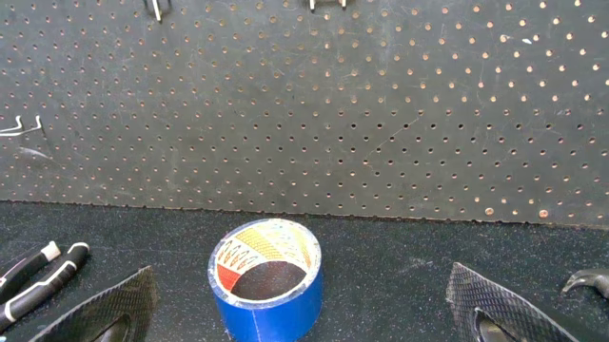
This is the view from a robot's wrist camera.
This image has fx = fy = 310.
To center the gripper on the tape roll at pixel (268, 281), go left or right?
A: left
B: right
Answer:
A
Please estimate how far the tape roll at pixel (268, 281) lies ahead of the gripper tips along its pointing axis.
A: 5.2 cm
B: 3.4 cm
C: 8.1 cm
D: 12.5 cm
Answer:
D
